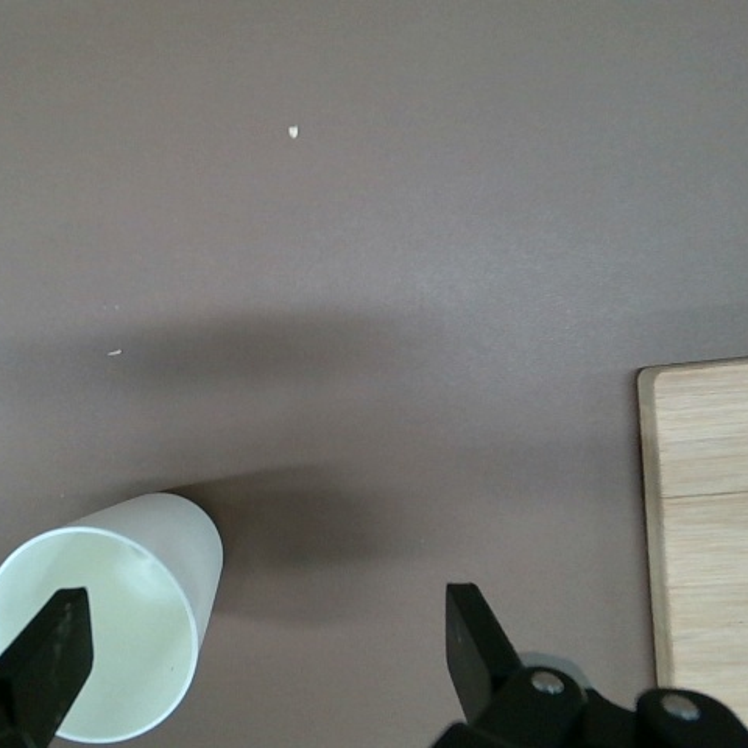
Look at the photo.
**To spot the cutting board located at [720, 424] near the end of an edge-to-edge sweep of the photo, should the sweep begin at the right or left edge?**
left

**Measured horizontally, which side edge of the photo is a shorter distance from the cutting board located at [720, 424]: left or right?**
right

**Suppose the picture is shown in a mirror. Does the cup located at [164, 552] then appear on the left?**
no

